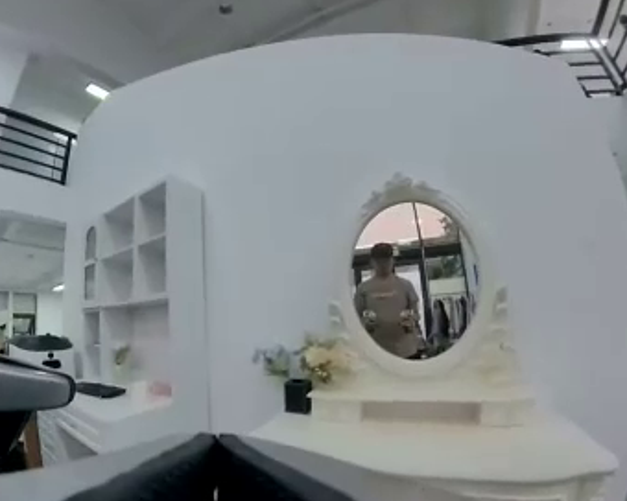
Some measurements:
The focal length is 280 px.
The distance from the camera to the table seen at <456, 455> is 24.5 in.
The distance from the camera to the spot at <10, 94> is 83.3 in.
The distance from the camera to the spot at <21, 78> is 93.8 in.
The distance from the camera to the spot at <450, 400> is 32.9 in.
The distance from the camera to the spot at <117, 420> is 30.8 in.
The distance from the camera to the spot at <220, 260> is 56.0 in.
